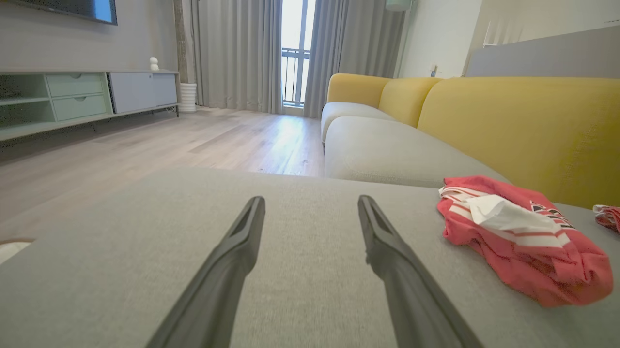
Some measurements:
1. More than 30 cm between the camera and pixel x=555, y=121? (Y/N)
Y
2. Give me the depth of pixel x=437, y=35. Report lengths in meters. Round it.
2.12 m
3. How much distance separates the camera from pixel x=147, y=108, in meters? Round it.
2.20 m
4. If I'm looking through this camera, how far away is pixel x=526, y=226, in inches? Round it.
9 in
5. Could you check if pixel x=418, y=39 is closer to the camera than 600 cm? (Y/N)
Y
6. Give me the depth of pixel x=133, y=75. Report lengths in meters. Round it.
1.97 m
